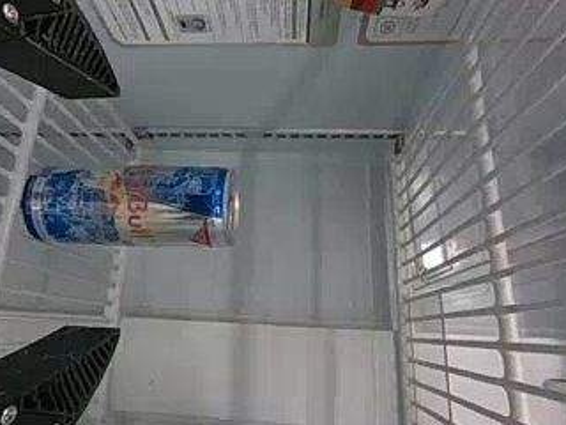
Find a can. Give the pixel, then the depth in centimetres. <175, 206>, 22.7cm
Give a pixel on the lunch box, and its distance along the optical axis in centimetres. not in the image
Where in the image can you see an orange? orange not found
